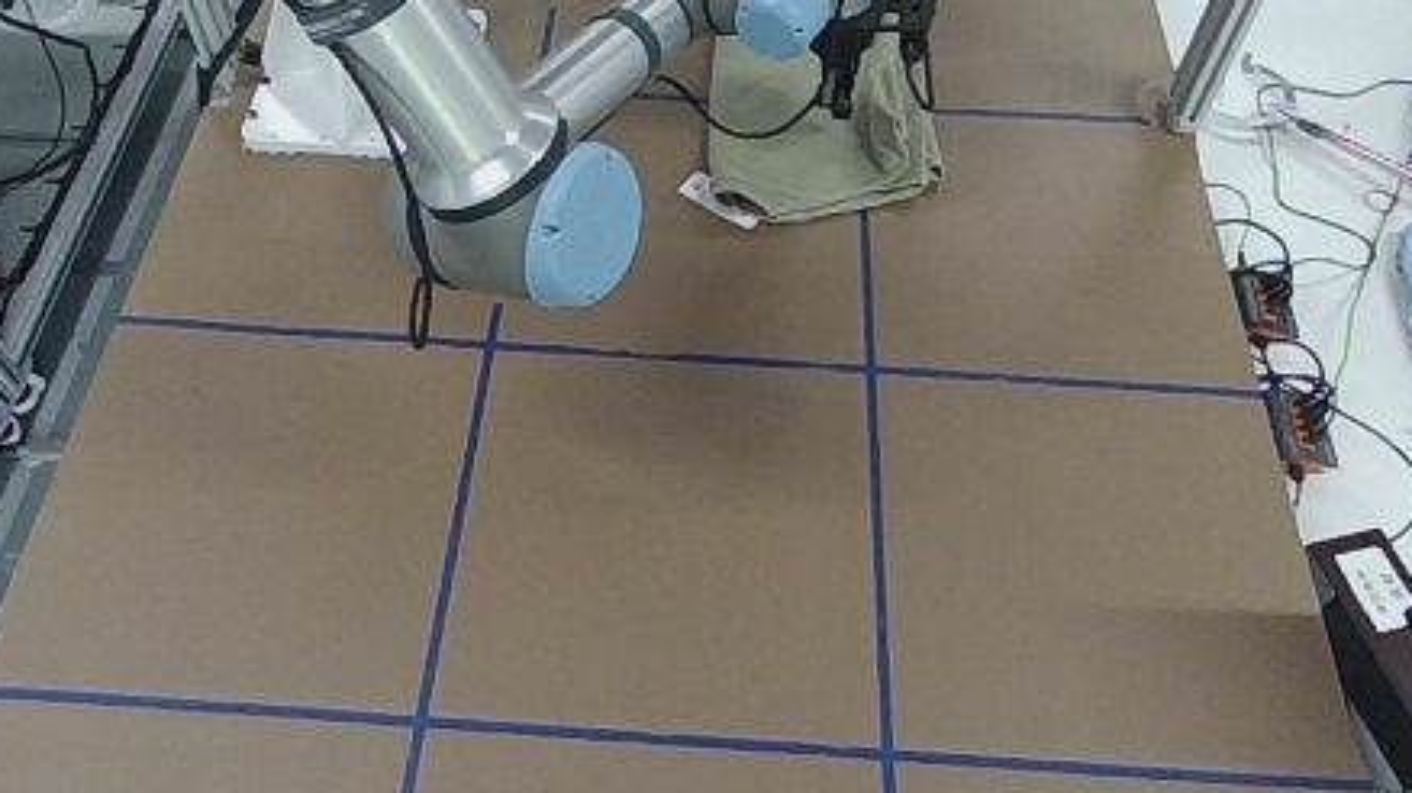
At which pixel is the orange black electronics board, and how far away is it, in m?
(1265, 291), 1.376 m
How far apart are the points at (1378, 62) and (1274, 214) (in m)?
0.387
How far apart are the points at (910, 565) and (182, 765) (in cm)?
66.3
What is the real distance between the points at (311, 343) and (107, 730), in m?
0.429
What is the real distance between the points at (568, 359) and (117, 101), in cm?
172.7
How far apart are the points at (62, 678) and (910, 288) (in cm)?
91.8
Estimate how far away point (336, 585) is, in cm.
109.3
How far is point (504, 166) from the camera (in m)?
0.793
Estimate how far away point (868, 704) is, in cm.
103.2
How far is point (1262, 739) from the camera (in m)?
1.014
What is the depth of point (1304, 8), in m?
1.751
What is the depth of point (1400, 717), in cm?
107.9
